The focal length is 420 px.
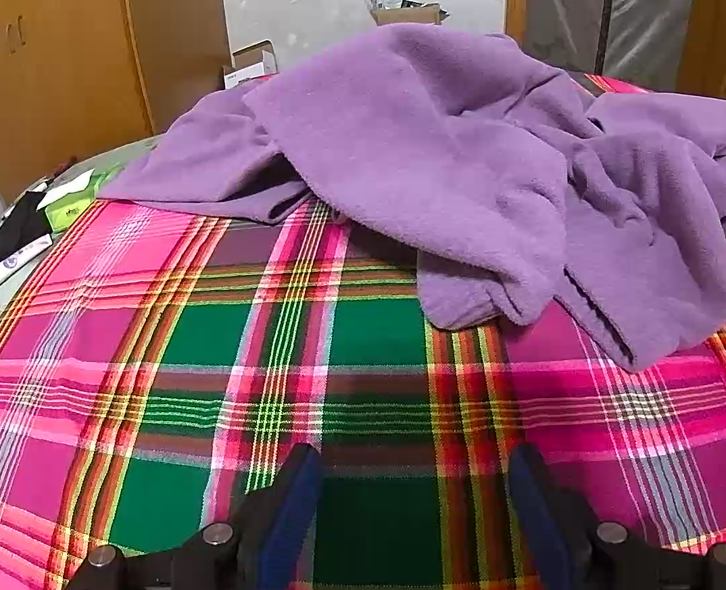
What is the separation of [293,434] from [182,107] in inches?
47.16

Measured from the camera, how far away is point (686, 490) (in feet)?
0.321

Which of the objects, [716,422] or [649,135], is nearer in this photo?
[716,422]

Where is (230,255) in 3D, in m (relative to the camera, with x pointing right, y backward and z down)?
(-0.073, -0.219, -0.022)

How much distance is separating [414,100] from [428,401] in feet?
0.470

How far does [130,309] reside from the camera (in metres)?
0.196

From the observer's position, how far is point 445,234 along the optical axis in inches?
5.58

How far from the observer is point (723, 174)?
0.170 metres

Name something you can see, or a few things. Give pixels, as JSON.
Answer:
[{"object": "crumpled purple fleece garment", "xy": [487, 186]}]

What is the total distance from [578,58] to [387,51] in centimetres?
163.1

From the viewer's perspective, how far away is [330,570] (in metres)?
0.100

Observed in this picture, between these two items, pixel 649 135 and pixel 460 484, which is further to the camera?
pixel 649 135

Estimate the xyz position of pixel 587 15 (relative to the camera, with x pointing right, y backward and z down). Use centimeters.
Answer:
(81.3, -117.6, -113.8)

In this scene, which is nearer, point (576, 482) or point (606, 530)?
point (606, 530)

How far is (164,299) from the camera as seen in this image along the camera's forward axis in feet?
0.651

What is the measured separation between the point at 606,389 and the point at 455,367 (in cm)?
6.0

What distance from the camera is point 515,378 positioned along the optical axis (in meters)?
0.144

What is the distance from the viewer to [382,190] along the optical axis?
157 mm
